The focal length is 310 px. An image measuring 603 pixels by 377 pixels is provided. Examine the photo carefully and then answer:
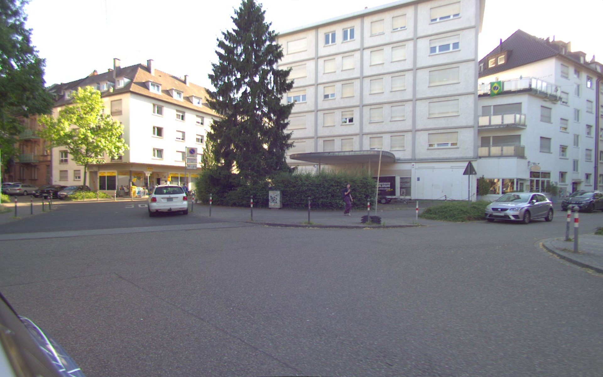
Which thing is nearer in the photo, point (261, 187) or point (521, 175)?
point (261, 187)

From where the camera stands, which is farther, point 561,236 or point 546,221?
point 546,221

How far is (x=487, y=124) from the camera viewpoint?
97.5ft

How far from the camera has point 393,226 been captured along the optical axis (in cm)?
1254

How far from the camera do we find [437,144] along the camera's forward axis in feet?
97.6

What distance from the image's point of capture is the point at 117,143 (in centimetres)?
3449

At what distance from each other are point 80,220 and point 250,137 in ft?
34.6

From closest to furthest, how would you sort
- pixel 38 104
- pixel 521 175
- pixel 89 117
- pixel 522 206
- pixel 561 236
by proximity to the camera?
pixel 561 236 < pixel 522 206 < pixel 38 104 < pixel 521 175 < pixel 89 117

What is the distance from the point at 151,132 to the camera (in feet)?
131

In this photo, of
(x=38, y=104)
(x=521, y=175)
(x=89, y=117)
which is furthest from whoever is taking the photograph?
(x=89, y=117)

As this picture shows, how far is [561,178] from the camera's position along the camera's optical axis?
33.1m

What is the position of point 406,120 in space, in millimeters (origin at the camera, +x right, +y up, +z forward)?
(10762, 6416, 30833)

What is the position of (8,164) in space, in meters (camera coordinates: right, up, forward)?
(-47.45, 3.68, 51.51)

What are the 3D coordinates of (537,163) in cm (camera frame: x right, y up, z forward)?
(2339, 226, 3044)

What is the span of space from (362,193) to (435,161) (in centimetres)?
1363

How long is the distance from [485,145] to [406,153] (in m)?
7.99

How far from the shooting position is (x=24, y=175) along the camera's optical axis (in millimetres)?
49259

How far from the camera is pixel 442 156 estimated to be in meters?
29.4

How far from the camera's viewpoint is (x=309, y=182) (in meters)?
18.9

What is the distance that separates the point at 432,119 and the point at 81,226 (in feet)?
94.3

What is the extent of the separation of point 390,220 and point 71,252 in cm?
1154

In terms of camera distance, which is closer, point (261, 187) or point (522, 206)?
point (522, 206)

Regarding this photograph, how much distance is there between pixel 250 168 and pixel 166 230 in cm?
1063
